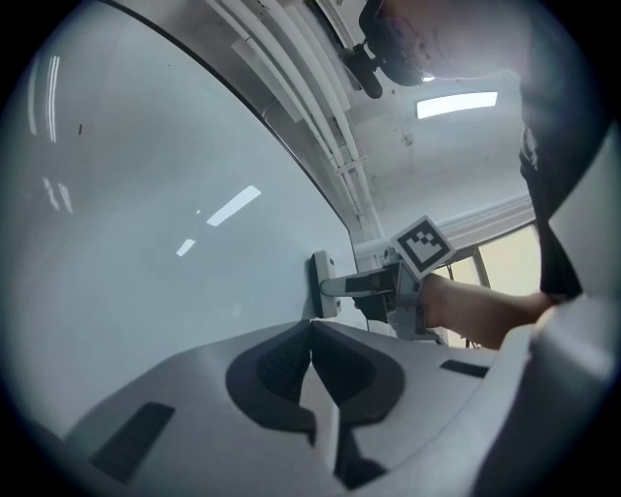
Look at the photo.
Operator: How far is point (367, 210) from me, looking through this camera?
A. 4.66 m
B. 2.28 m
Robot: B
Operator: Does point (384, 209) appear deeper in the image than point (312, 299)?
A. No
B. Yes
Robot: B
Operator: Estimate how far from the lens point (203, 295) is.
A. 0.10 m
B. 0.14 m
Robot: A
